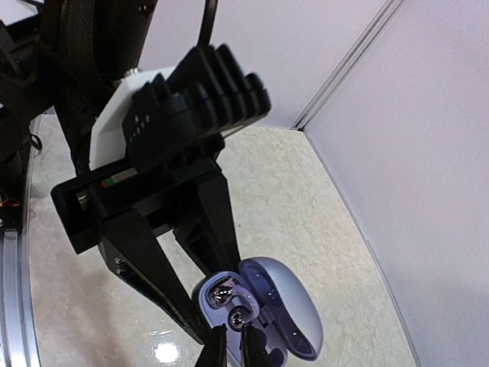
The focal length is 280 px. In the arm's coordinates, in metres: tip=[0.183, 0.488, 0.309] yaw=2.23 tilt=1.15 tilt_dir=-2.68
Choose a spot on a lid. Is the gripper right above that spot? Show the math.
Lid: pixel (278, 290)
Where the gripper would land: (142, 365)
Error right in the image ≈ 0.023 m
Error up in the image ≈ 0.021 m
Image right, in the arm's axes = (cos(yaw), sin(yaw)) = (cos(2.23), sin(2.23)) = (-0.612, 0.790)
Image up, in the arm's axes = (-sin(yaw), cos(yaw)) = (-0.790, -0.612)
Move = error right * image right + error up * image up = 0.023 * (-0.612, 0.790) + 0.021 * (-0.790, -0.612) = (-0.031, 0.005) m
New position = tip + move = (0.183, 0.488) + (-0.031, 0.005) = (0.152, 0.493) m
Length of the move = sqrt((-0.031)^2 + 0.005^2) = 0.031 m
Lined up (within 0.02 m)? 0.031 >= 0.02, so no
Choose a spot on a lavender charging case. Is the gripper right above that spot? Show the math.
Lavender charging case: pixel (289, 325)
Where the gripper would land: (142, 365)
Error right in the image ≈ 0.033 m
Error up in the image ≈ 0.008 m
Image right, in the arm's axes = (cos(yaw), sin(yaw)) = (cos(2.23), sin(2.23)) = (-0.612, 0.790)
Image up, in the arm's axes = (-sin(yaw), cos(yaw)) = (-0.790, -0.612)
Move = error right * image right + error up * image up = 0.033 * (-0.612, 0.790) + 0.008 * (-0.790, -0.612) = (-0.027, 0.021) m
New position = tip + move = (0.183, 0.488) + (-0.027, 0.021) = (0.156, 0.509) m
Length of the move = sqrt((-0.027)^2 + 0.021^2) = 0.034 m
Lined up (within 0.02 m)? 0.034 >= 0.02, so no
